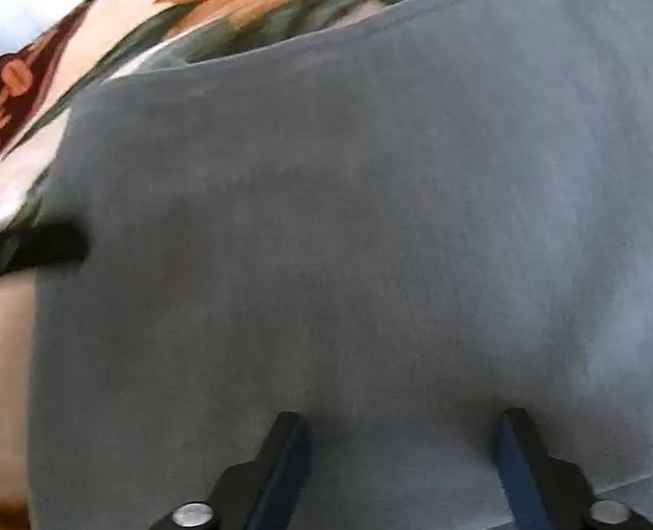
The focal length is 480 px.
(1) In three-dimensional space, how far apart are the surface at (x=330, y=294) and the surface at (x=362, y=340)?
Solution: 1.5 cm
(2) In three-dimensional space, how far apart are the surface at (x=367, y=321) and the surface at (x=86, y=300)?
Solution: 10.4 cm
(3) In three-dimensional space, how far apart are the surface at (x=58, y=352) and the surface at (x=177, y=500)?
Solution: 7.4 cm
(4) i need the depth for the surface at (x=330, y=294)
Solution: 12.5 cm
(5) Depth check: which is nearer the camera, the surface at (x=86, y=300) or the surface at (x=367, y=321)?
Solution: the surface at (x=367, y=321)
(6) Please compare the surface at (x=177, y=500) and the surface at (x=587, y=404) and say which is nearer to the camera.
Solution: the surface at (x=587, y=404)
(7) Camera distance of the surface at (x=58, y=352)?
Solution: 15.3 cm
